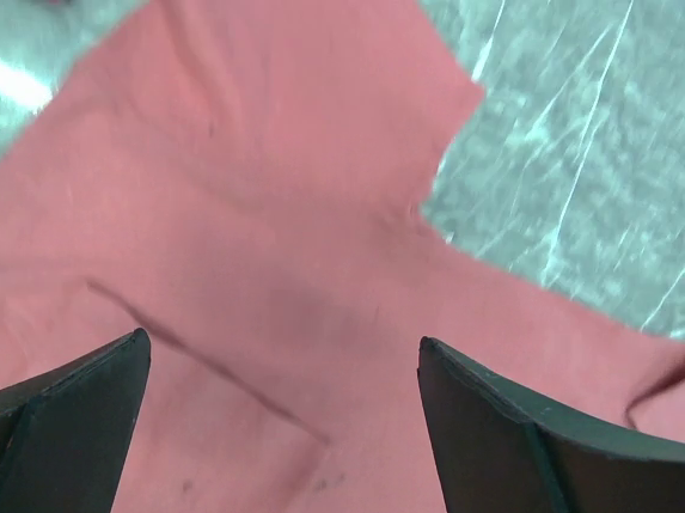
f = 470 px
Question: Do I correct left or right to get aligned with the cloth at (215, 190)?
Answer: left

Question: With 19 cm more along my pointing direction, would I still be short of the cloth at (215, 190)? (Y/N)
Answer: N

